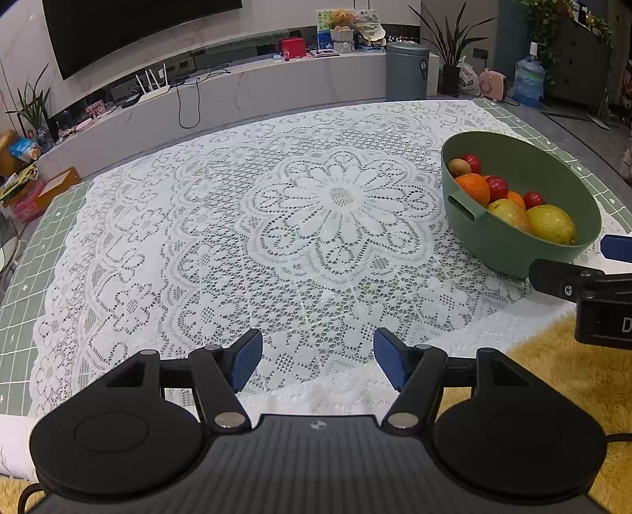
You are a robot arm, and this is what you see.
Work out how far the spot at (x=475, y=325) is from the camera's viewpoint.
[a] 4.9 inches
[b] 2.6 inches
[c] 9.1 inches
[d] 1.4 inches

[c] 9.1 inches

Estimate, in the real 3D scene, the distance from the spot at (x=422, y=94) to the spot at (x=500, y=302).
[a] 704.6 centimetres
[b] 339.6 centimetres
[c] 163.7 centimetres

[c] 163.7 centimetres

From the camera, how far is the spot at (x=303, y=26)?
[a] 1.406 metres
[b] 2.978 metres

[a] 1.406 metres

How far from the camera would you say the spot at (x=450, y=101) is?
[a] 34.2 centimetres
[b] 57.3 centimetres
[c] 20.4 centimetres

[b] 57.3 centimetres

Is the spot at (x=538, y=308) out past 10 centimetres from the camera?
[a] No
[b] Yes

[b] Yes

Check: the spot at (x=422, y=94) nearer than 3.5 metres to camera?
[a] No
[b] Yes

[b] Yes

